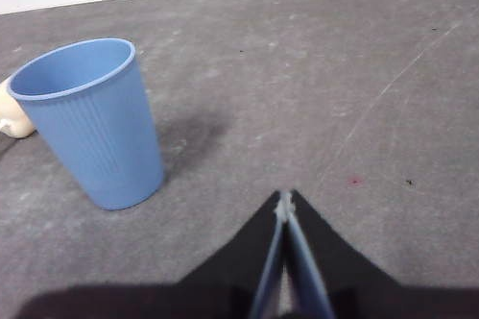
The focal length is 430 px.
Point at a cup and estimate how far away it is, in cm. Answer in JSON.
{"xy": [91, 123], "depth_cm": 25.4}
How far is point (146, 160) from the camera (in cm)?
30.9
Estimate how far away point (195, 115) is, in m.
0.414
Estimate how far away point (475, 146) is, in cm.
31.5
